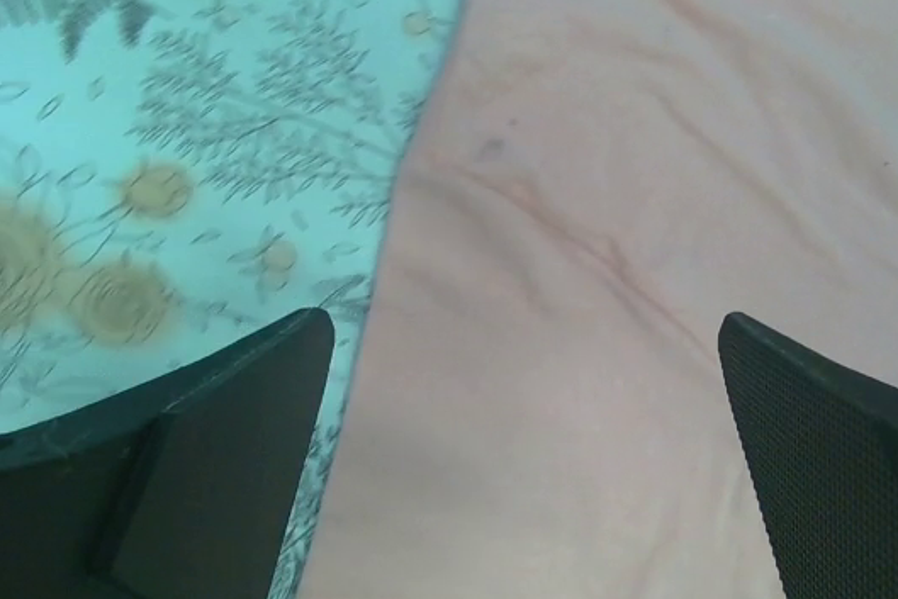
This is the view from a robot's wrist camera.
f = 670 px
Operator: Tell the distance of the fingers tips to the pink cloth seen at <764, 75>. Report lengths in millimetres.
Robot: 184 millimetres
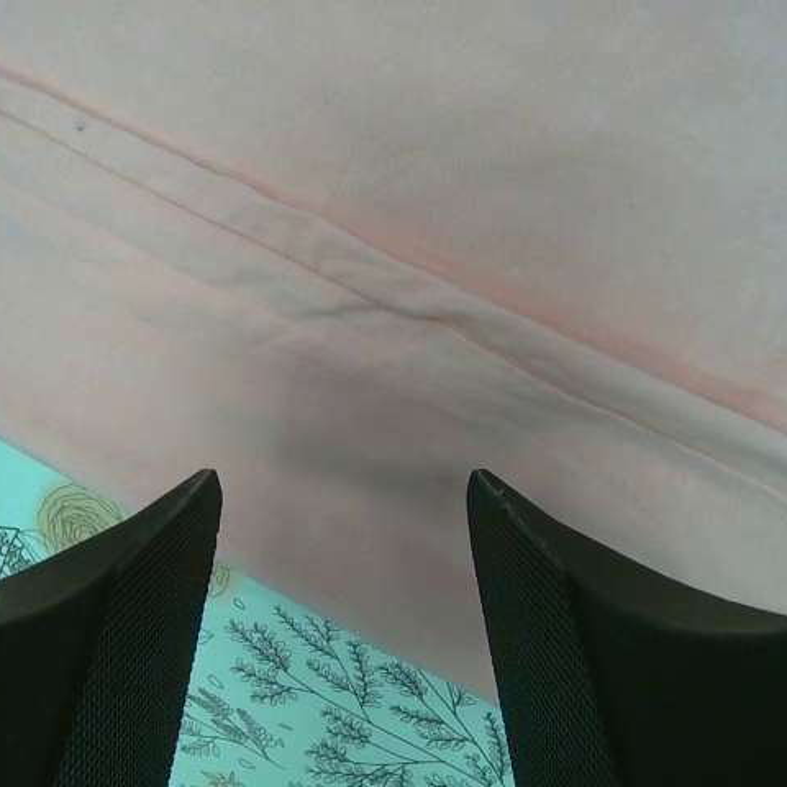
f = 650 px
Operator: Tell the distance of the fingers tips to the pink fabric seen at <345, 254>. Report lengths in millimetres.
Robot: 60 millimetres
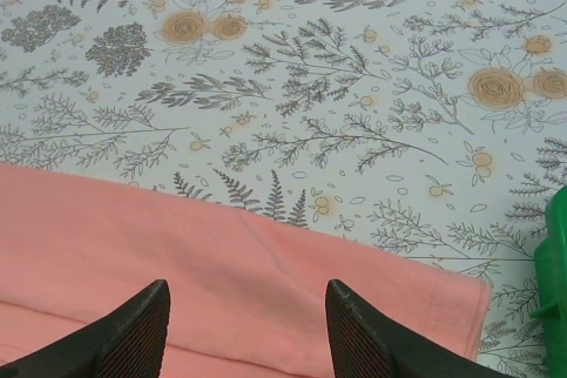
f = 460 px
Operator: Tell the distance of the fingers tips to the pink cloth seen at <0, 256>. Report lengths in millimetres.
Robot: 245 millimetres
